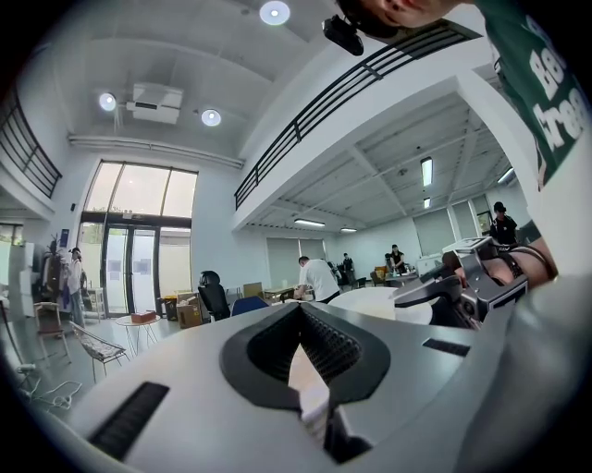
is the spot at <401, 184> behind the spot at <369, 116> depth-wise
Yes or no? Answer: Yes
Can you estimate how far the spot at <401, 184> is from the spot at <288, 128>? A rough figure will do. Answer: 10 ft
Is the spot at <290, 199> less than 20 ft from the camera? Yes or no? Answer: Yes
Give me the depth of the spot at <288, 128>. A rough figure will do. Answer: 7 ft
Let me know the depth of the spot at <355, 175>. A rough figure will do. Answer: 8 ft
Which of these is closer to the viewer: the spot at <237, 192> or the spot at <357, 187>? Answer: The spot at <357, 187>
